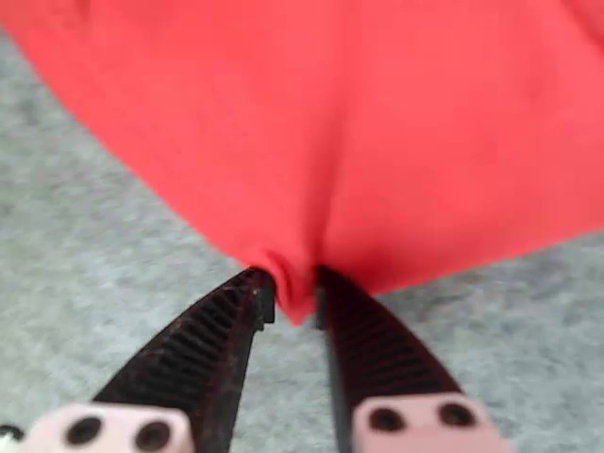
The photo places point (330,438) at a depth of 171 millimeters.
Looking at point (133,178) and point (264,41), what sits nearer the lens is point (264,41).
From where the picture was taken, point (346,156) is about 99 millimeters away.
